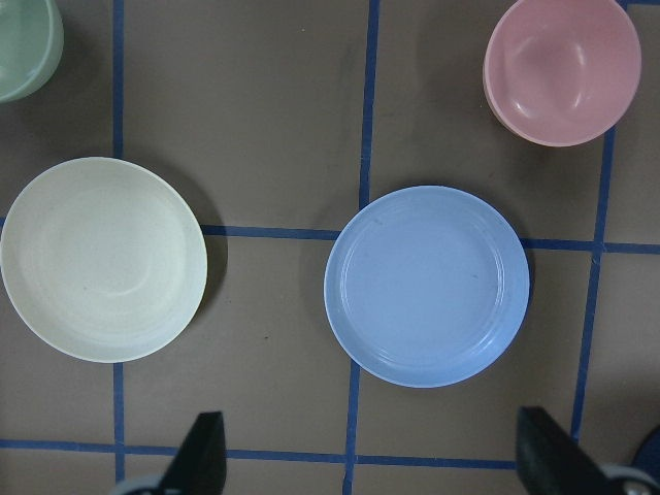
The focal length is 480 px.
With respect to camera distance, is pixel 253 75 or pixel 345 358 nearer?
pixel 253 75

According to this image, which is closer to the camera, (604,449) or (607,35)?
(607,35)

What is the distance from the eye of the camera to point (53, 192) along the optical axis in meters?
0.46

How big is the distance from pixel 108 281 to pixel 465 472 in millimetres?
426

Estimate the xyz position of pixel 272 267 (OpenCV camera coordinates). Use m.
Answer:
(-0.061, 0.020, 0.490)

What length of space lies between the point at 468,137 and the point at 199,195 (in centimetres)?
27.3

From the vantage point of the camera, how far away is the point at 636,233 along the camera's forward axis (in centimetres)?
48.5

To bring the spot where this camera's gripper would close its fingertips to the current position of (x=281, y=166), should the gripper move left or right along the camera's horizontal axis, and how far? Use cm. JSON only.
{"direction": "left", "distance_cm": 6.3}

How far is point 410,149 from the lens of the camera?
0.48m

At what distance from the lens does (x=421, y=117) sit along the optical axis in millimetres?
471

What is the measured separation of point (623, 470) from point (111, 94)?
652 millimetres

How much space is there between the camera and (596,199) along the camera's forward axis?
0.48 meters

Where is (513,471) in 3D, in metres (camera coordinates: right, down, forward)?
(0.196, 0.243, 0.518)

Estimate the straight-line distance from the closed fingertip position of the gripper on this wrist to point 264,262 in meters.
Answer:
0.34

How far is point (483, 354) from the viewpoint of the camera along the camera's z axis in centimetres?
48.6

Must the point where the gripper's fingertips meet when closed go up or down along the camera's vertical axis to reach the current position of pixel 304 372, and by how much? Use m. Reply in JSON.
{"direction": "down", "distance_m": 0.074}

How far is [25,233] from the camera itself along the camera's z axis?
0.47 meters

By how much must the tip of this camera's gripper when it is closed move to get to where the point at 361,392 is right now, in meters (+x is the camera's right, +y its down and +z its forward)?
(0.019, 0.096, 0.347)

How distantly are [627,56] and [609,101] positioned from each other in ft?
0.13

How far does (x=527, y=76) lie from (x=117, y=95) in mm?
397

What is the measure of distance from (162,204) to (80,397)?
0.752 ft

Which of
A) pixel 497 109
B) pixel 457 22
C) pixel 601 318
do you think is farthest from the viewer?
pixel 601 318

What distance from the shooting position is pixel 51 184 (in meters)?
0.46

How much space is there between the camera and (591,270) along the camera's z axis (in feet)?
1.61

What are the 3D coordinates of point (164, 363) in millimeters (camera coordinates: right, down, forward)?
(-176, 122, 503)

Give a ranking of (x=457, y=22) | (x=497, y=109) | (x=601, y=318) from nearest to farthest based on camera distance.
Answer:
(x=497, y=109)
(x=457, y=22)
(x=601, y=318)
